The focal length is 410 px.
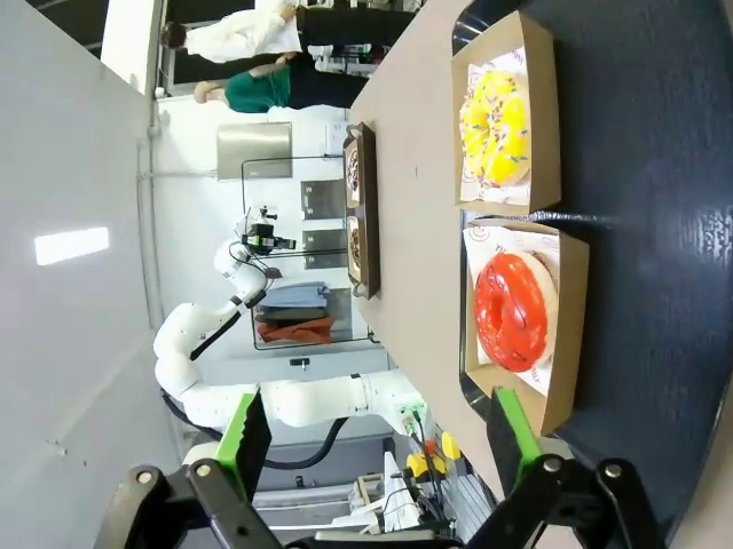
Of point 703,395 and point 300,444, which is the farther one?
point 300,444

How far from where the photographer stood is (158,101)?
4.227 metres

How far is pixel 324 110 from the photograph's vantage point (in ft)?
14.491

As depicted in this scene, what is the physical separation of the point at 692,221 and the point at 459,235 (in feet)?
1.008

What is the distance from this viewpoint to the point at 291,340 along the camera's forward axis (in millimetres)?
4551

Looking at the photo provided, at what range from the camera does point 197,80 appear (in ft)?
14.615

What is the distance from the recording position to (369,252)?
34.34 inches

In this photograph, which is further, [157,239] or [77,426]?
[157,239]

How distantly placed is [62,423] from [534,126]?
3038 mm

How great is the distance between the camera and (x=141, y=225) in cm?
402.4

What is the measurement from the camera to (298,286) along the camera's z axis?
4.531m

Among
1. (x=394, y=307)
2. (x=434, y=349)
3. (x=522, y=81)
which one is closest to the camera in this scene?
(x=522, y=81)

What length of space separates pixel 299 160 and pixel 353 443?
3.277m

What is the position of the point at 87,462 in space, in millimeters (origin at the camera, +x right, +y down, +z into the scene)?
(-2031, 1297, 2335)

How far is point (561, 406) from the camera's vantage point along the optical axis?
26.3cm

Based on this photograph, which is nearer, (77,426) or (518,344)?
(518,344)

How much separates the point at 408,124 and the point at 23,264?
2.526 meters

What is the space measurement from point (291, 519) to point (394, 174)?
4.464 metres

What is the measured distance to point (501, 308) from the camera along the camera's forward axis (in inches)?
11.85

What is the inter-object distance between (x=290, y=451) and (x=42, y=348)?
3096mm

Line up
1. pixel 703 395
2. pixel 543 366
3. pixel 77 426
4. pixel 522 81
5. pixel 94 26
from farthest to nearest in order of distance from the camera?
1. pixel 94 26
2. pixel 77 426
3. pixel 543 366
4. pixel 522 81
5. pixel 703 395

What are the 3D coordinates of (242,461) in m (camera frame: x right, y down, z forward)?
(-0.033, 0.046, 0.098)

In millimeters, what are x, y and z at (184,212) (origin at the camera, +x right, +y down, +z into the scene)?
(-2070, -820, 4367)
